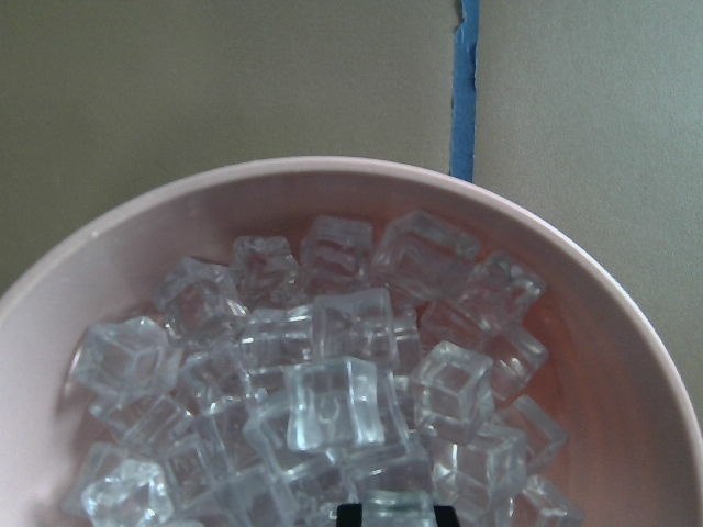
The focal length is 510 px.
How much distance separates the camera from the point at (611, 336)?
0.137 m.
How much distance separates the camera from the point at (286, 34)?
0.212 m.
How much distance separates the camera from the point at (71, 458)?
0.172 m.
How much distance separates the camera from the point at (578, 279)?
0.130 m.
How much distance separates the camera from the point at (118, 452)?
0.169 m.
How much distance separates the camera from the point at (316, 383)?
0.147 m.
